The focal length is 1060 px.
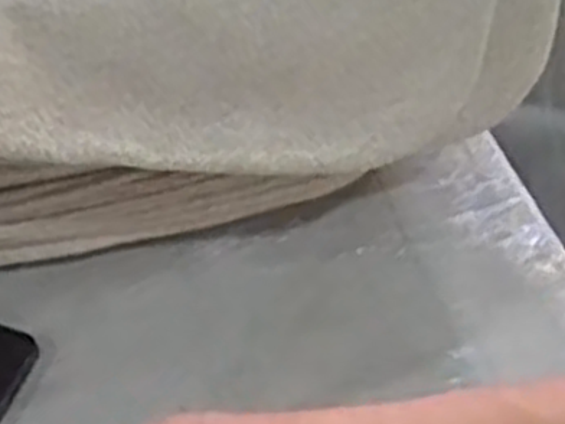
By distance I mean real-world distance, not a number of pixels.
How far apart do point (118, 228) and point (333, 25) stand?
20.9 cm

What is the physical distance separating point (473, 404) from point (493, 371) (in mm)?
302

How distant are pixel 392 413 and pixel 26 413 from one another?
0.367m

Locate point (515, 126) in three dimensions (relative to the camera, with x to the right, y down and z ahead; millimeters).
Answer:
(304, -112, 1361)

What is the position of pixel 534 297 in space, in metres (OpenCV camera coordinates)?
(0.171, 0.058, 0.711)

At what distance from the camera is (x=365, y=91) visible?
0.632 metres

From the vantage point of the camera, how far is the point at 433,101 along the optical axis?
0.639m

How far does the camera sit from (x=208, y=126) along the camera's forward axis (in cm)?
62.7

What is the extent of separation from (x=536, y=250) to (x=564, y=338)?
0.075 m

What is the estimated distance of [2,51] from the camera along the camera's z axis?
57.6 centimetres

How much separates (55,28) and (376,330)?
0.934 ft

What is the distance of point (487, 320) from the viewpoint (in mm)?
698

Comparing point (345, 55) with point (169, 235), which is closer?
point (345, 55)

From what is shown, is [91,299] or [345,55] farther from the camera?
[91,299]

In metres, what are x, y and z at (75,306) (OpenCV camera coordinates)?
(-0.139, 0.063, 0.725)

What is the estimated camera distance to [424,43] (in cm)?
63.4

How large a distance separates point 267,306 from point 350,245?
0.237 ft

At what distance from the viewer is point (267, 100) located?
62.8 cm

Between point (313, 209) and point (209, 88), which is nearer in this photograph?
point (209, 88)

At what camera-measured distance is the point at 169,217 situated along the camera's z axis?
0.718 m

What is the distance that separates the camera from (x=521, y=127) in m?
1.363
